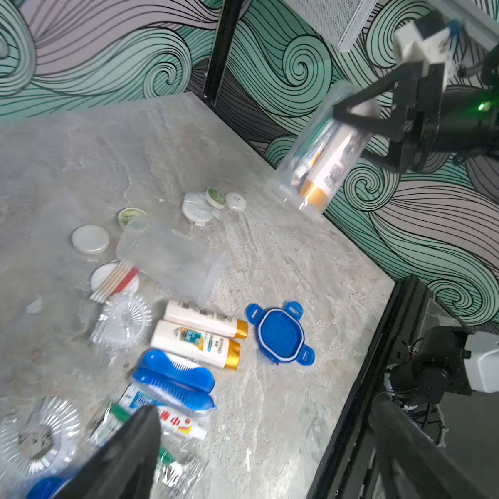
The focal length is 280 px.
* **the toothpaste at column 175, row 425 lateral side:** left
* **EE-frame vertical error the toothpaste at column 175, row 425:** down 225 mm
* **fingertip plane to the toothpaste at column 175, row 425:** 144 mm
